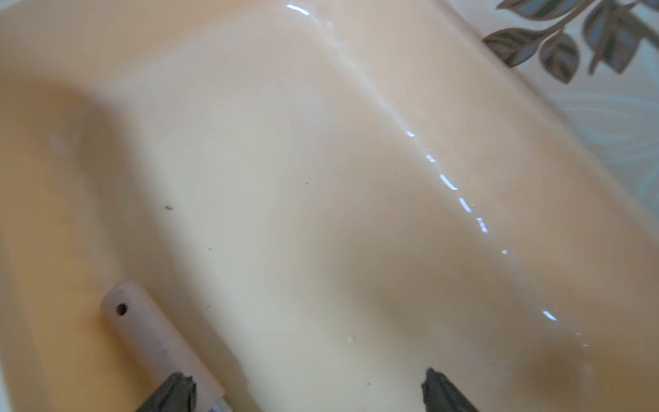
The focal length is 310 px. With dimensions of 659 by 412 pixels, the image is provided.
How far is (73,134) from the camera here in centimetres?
19.5

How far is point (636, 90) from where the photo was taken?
18.8 centimetres

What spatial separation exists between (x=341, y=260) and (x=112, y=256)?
0.477 feet

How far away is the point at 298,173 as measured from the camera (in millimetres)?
215

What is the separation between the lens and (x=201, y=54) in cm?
24.0

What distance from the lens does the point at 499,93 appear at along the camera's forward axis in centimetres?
20.0

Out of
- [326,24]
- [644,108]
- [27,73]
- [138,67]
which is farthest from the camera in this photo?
[326,24]

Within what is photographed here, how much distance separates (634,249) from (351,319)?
0.152 metres

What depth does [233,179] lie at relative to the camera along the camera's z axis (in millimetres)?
209

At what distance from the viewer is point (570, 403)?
0.183m

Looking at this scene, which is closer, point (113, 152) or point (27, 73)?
point (27, 73)

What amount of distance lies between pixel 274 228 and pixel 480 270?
131mm

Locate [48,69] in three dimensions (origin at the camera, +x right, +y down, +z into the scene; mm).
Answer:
(-170, -77, 172)

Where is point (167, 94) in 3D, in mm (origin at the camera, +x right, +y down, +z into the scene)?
(-123, -79, 225)

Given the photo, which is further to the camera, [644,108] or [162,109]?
[162,109]

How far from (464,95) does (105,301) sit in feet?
0.790

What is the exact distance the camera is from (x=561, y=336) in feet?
0.640

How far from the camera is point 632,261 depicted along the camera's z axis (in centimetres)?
18.0

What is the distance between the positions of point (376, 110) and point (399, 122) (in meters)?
0.018

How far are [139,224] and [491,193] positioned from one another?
0.231m

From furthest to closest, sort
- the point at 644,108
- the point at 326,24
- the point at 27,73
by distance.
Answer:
the point at 326,24 > the point at 644,108 > the point at 27,73

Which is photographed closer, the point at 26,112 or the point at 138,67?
the point at 26,112

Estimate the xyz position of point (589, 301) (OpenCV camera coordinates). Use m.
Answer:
(0.150, 0.052, 0.197)
